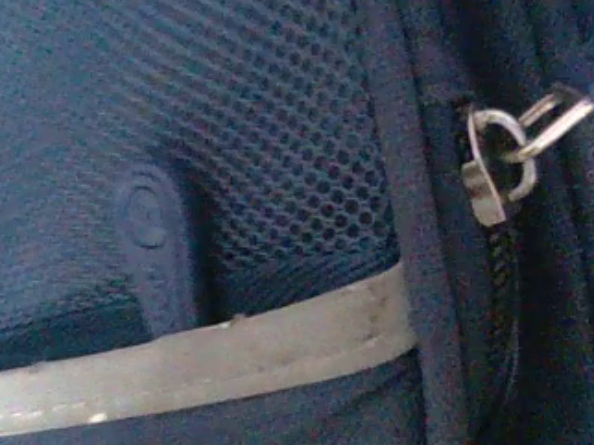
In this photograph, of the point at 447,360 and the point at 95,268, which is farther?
the point at 95,268

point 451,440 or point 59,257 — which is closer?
point 451,440

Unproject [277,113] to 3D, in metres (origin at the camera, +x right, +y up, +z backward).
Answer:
(-0.002, 0.013, -0.084)

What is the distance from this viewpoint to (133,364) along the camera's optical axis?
10.3 centimetres

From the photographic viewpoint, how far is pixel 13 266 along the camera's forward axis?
11.7 centimetres

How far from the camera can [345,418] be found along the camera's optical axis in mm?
89

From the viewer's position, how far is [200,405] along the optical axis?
9.7 centimetres

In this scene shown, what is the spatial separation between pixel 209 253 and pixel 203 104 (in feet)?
0.064

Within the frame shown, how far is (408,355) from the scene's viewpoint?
86mm

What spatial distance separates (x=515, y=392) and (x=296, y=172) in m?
0.044

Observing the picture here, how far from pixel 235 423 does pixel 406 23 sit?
5.4 centimetres

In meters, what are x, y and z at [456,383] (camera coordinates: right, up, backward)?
(0.018, -0.018, -0.083)

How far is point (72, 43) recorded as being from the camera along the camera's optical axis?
0.324 feet

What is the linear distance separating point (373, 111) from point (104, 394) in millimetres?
58

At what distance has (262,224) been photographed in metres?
0.089

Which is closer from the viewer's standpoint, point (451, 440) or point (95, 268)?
point (451, 440)

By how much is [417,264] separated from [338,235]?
0.010 m

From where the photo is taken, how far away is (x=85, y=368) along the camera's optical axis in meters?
0.108

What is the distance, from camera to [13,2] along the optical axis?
102 millimetres

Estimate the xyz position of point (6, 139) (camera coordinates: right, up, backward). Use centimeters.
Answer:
(-4.5, 1.3, -11.0)

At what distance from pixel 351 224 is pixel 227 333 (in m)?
0.023
